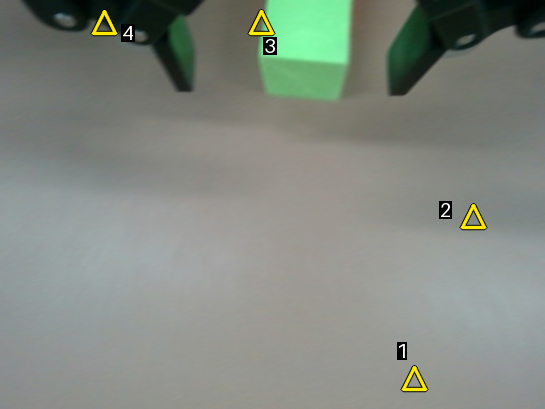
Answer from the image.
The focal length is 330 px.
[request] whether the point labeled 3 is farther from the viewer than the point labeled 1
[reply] yes
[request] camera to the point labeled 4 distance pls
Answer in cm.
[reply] roughly 10.7 centimetres
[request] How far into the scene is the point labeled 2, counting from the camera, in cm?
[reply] roughly 26.2 centimetres
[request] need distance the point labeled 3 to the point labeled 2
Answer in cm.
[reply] roughly 24.5 centimetres
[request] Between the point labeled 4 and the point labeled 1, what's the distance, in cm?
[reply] roughly 29.5 centimetres
